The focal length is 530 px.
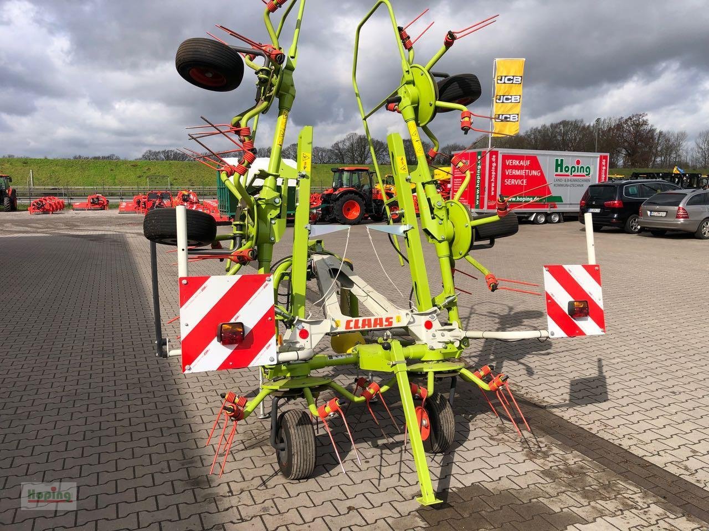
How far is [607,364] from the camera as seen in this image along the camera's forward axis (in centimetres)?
544

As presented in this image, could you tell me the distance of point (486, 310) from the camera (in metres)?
7.80

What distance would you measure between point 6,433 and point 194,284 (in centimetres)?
224

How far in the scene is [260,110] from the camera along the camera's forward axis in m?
3.93

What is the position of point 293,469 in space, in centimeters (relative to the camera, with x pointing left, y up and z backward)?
(36, -123, -321)

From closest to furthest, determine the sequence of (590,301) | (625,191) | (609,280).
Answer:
(590,301), (609,280), (625,191)

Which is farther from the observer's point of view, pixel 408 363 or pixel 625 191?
pixel 625 191

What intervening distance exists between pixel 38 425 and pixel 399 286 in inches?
258

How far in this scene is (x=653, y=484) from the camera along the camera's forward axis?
3.24m

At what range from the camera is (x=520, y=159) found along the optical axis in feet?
69.2

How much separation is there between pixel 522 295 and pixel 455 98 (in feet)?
17.0

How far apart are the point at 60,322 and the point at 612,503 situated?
22.3ft

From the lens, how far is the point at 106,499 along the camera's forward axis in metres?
3.07

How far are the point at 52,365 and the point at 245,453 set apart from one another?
295cm

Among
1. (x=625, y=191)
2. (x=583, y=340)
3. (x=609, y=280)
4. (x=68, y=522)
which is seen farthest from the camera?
(x=625, y=191)

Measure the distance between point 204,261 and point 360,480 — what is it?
10.0m

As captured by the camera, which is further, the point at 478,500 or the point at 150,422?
the point at 150,422

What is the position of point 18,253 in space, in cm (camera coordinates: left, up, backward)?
(877, 32, -1393)

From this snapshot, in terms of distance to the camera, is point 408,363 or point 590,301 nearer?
point 590,301

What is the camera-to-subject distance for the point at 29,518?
289cm

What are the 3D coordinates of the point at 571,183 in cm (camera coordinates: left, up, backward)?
(-908, 341, -2231)

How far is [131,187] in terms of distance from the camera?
54.3m

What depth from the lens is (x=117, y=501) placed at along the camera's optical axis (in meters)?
3.04
